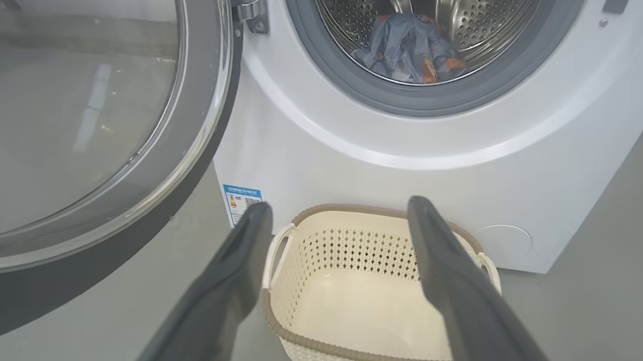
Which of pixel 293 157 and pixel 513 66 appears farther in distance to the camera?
pixel 293 157

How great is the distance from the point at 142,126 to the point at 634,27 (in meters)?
0.498

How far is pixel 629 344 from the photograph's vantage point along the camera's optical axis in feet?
1.606

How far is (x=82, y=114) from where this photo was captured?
267 millimetres

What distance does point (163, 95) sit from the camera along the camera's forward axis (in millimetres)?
307

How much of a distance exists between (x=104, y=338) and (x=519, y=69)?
0.666 meters

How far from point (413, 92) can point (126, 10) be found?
32.9 centimetres

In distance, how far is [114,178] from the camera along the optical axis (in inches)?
11.75

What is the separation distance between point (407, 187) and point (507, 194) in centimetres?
14.0

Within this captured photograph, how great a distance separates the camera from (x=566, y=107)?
1.260ft

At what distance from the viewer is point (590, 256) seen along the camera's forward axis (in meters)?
0.615

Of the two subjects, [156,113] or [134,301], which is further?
[134,301]

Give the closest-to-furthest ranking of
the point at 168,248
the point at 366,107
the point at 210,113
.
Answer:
the point at 210,113, the point at 366,107, the point at 168,248

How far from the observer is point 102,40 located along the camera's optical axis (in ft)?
0.831

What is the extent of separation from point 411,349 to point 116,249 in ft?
1.326

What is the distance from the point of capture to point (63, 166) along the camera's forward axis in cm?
26.6

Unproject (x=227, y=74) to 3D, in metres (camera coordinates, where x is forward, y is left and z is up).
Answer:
(0.280, 0.077, 0.086)

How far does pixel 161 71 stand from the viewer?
297mm

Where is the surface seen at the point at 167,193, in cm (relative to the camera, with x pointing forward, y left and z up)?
(27.4, 11.8, -1.0)

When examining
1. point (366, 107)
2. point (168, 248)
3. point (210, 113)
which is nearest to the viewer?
point (210, 113)

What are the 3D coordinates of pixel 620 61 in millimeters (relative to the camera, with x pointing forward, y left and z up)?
(332, -327, 129)

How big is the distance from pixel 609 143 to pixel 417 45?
29.8cm

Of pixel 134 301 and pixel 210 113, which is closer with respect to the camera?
pixel 210 113
